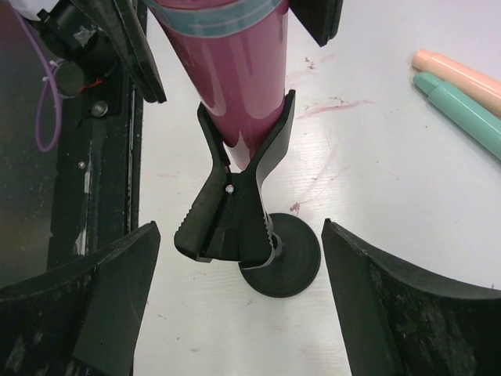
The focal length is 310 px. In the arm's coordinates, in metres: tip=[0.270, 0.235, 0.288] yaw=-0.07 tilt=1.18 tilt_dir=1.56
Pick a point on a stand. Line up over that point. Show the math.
Stand: pixel (236, 207)
Going straight down, the gripper lands at: (240, 230)
Gap right in the picture ≈ 0.002 m
Gap up in the picture ≈ 0.007 m
Picture right, in the arm's axes = (cos(yaw), sin(yaw)) = (cos(-0.07), sin(-0.07)) = (0.998, -0.070)
Picture up, in the arm's axes = (-sin(yaw), cos(yaw)) = (0.070, 0.998)
Move = gap right · picture right + gap up · picture up = 0.002 · (0.998, -0.070) + 0.007 · (0.070, 0.998) = (0.002, 0.007) m
Goal = tip + move = (0.270, 0.235) + (0.002, 0.007) = (0.272, 0.242) m
Distance to move = √(0.002² + 0.007²) = 0.007 m
Lined up already (within 0.02 m)? 0.007 < 0.02, so yes
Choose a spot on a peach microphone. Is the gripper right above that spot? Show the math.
Peach microphone: pixel (462, 73)
Going straight down, the gripper lands at: (240, 230)
Gap right in the picture ≈ 0.261 m
Gap up in the picture ≈ 0.243 m
Picture right, in the arm's axes = (cos(yaw), sin(yaw)) = (cos(-0.07), sin(-0.07)) = (0.998, -0.070)
Picture up, in the arm's axes = (-sin(yaw), cos(yaw)) = (0.070, 0.998)
Move = gap right · picture right + gap up · picture up = 0.261 · (0.998, -0.070) + 0.243 · (0.070, 0.998) = (0.277, 0.224) m
Goal = tip + move = (0.270, 0.235) + (0.277, 0.224) = (0.547, 0.459) m
Distance to move = √(0.277² + 0.224²) = 0.356 m
Lined up (within 0.02 m)? 0.356 ≥ 0.02, so no
